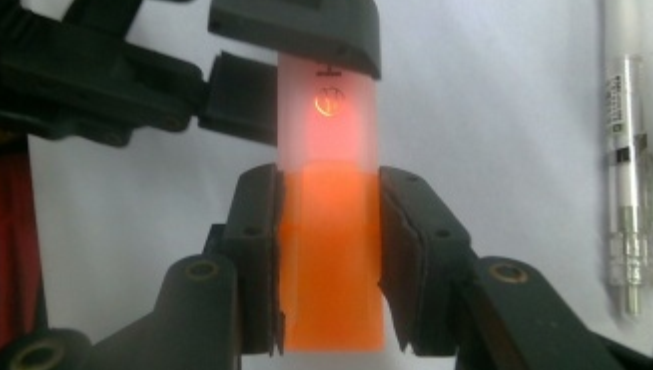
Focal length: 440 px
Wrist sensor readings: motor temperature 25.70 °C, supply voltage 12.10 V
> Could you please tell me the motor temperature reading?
It is 25.70 °C.
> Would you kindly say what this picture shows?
It shows dark gripper jaws around an orange and pale pink object, with a pen lying on a white surface to the right.
> Based on this photo, what's the distance between the surface at <584, 159> and the point at <330, 267> (cm)? Answer in JSON.
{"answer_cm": 13.4}
> Camera-to-surface at <114, 247> range (cm)? Answer in JSON.
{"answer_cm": 18.1}
> Going by depth from the camera, is the surface at <502, 43> the nearer one relative to the point at <330, 267>? Answer in JSON.
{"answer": false}
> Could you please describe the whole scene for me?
Dark jointed gripper parts surround an upright object that is bright orange at the bottom and pale pink at the top. Behind it is a plain white surface with a clear and white pen on the right. Something red and dark is partly visible at the left edge.
> Which is at a greater distance from the camera, the surface at <334, 305> or the surface at <584, 159>? Answer in JSON.
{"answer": "surface at <584, 159>"}
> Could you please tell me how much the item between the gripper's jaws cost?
Sorry, I can't tell from the photo.
